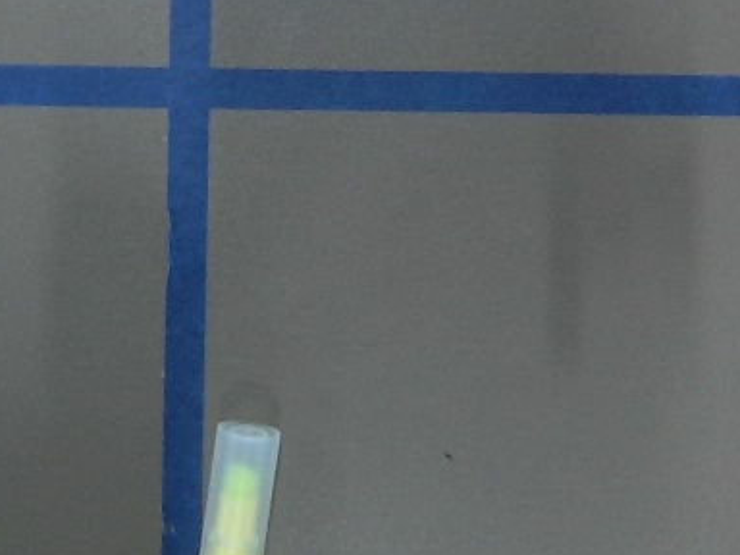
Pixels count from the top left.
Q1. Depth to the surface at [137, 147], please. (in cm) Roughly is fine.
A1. 22

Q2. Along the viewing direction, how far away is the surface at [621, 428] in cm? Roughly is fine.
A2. 23

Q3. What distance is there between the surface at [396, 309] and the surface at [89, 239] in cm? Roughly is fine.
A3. 8

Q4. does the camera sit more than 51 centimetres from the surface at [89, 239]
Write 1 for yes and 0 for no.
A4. 0

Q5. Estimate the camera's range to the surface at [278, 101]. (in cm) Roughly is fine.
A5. 22

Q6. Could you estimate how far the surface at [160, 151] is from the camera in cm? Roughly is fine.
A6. 22

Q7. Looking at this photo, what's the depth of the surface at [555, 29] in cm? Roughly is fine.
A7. 22

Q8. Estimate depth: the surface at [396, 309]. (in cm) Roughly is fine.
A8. 22

